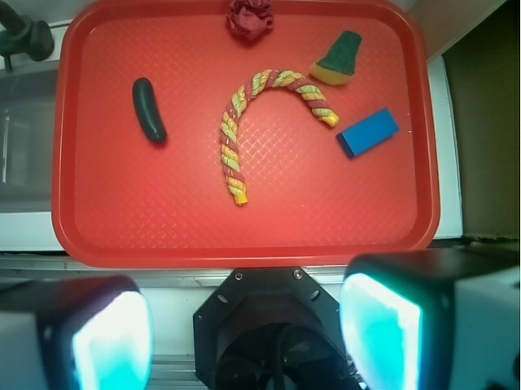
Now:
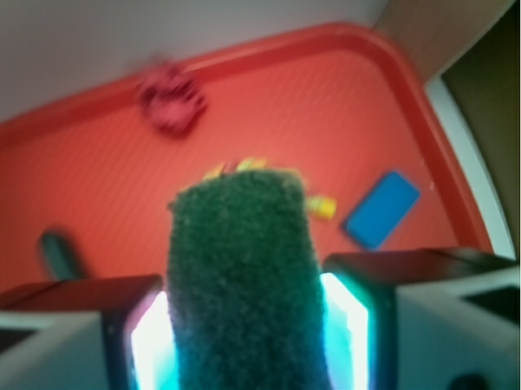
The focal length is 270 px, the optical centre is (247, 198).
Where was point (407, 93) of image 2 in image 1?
[413, 61]
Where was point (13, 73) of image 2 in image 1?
out of view
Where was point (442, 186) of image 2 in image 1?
[417, 132]
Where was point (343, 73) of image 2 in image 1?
[373, 36]
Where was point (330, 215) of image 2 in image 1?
[332, 123]
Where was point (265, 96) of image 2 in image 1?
[314, 35]
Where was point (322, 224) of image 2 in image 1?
[326, 128]
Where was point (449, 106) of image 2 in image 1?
[443, 83]
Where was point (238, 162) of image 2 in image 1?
[281, 72]
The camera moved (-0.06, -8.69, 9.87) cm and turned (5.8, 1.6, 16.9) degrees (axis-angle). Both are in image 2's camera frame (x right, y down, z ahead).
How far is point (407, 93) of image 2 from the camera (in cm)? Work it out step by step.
Same point in image 1: (413, 61)
Lens distortion: too large to triangulate
Depth ≈ 21.5 cm
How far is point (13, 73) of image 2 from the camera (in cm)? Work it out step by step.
Same point in image 1: out of view, so can't triangulate
Depth ≈ 18.1 cm
